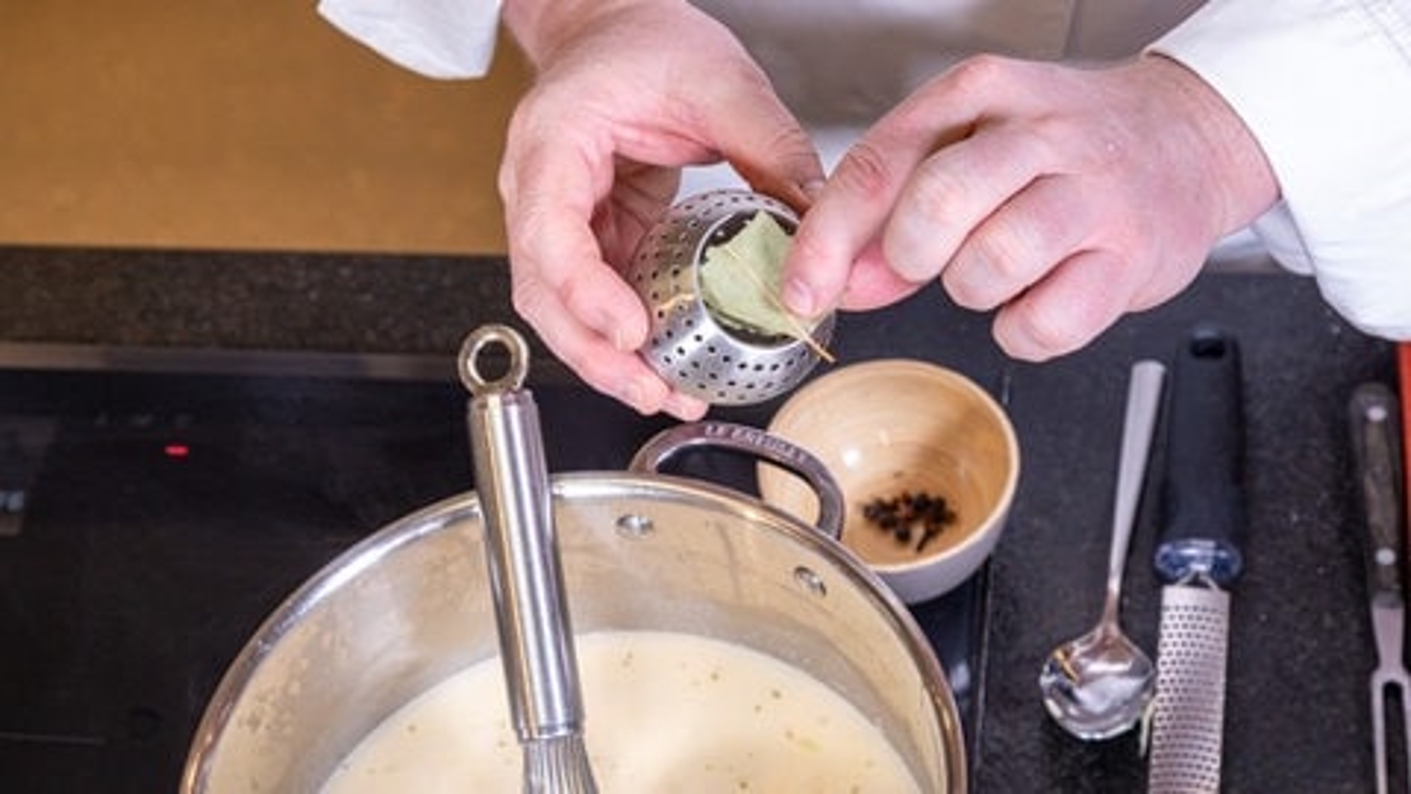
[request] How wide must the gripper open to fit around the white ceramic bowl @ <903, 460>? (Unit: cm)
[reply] 9.8 centimetres.
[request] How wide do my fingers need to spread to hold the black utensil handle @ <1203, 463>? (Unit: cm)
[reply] 2.9 centimetres.
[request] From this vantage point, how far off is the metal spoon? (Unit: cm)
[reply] 102.3 centimetres.
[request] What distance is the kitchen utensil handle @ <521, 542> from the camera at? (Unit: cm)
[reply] 88.8 centimetres.
